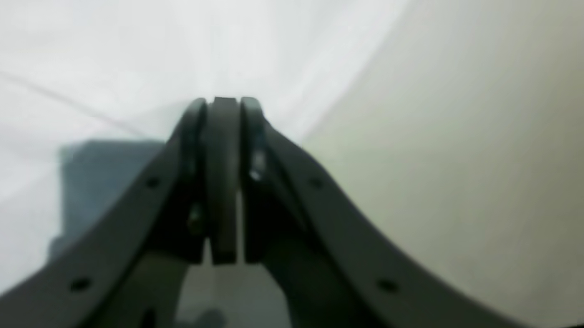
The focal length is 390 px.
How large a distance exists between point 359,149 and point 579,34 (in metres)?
0.11

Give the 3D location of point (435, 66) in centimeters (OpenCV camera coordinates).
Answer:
(5.4, -3.7, 15.3)

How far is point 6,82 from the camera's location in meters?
0.12

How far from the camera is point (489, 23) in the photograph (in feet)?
0.51

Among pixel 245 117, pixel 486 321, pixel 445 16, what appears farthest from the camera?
pixel 445 16

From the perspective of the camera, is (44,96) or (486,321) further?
(44,96)

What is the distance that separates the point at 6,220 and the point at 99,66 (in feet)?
0.19

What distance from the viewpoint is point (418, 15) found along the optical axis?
14.4cm

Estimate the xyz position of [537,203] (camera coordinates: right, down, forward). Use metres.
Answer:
(0.112, 0.018, 0.191)

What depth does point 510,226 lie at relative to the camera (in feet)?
0.62

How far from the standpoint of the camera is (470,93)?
0.16 metres

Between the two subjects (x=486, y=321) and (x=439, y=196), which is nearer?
(x=486, y=321)

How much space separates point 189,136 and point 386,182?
8.8cm

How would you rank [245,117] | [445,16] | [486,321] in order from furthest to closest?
[445,16]
[245,117]
[486,321]

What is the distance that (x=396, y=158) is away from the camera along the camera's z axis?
15.7 cm

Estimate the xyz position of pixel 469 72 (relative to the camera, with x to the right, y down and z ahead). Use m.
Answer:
(0.069, -0.036, 0.159)

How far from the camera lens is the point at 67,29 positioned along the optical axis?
0.391 ft

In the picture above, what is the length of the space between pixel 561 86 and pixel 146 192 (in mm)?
181

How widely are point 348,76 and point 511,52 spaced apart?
0.07 metres

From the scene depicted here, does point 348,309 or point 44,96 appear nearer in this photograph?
point 348,309

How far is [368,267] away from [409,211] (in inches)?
4.14

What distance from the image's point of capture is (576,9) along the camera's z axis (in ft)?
0.56

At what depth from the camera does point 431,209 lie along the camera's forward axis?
0.17 meters
